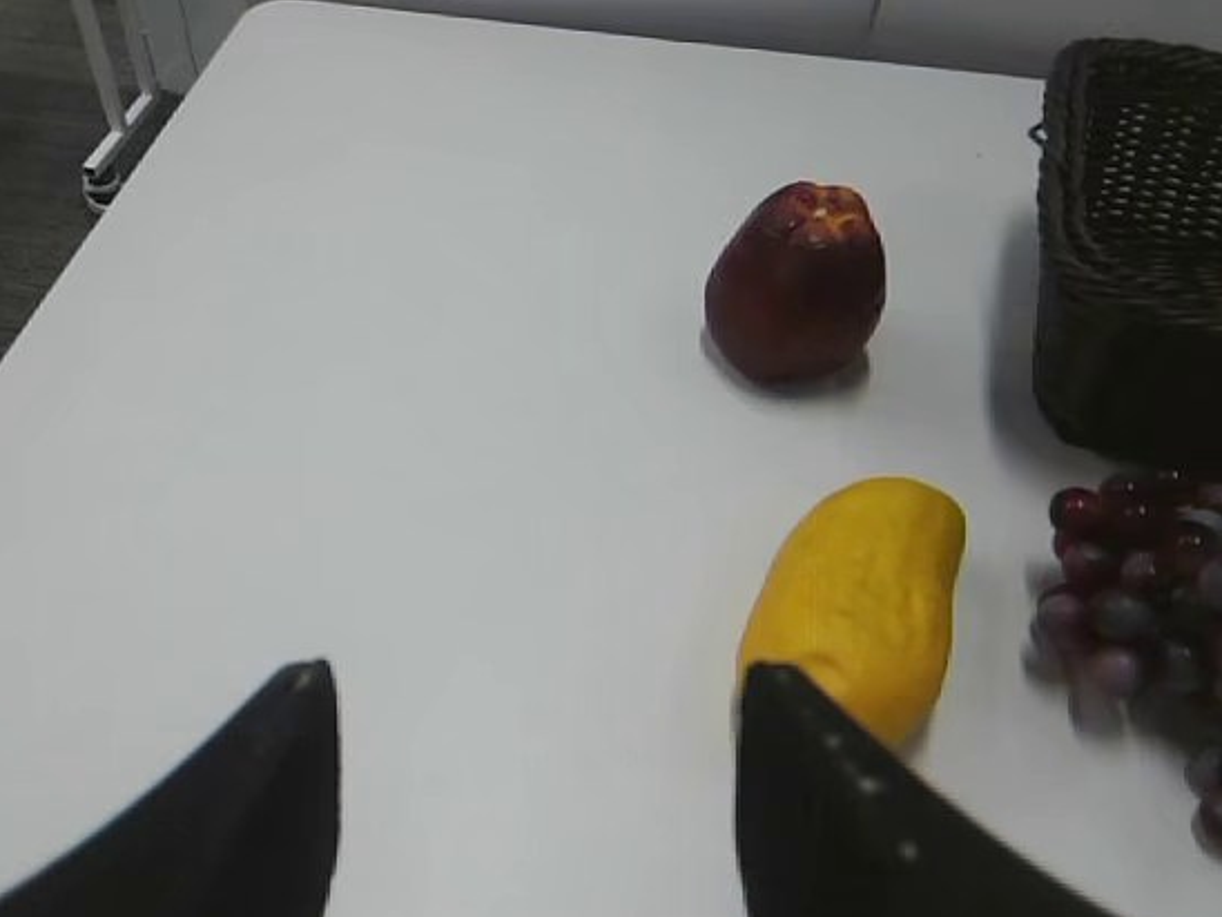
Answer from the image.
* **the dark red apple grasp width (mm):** 70
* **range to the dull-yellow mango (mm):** 335
